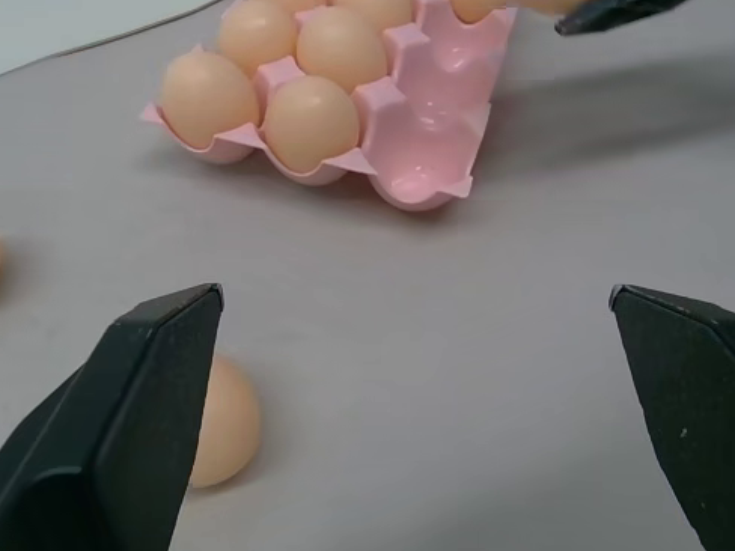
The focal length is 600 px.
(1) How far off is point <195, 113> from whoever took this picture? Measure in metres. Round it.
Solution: 0.23
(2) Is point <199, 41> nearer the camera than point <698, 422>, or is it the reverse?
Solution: point <698, 422>
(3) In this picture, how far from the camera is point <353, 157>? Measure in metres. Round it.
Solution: 0.23
